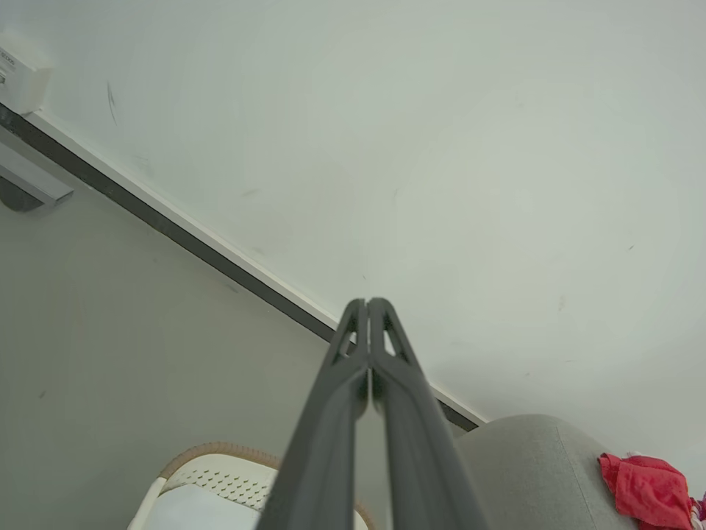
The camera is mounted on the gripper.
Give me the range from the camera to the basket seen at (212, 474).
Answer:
15.8 inches
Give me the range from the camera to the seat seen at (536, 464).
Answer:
21.3 inches
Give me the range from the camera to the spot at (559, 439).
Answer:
22.3 inches
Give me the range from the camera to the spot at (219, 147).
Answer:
24.5 inches
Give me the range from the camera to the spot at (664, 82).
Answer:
20.0 inches
